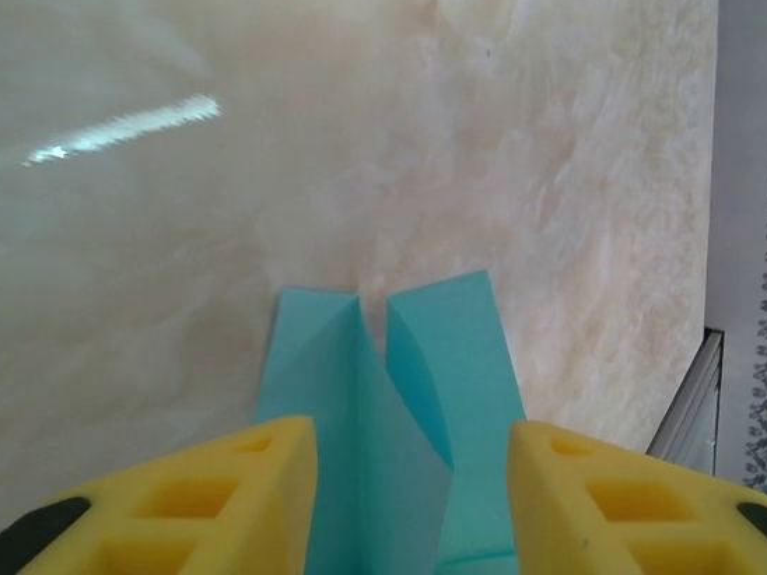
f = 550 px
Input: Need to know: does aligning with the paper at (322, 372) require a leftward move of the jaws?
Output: yes
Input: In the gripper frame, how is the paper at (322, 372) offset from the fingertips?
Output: left by 2.5 cm; down by 3.0 cm; forward by 5.5 cm
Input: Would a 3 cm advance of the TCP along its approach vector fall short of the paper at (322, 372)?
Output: yes
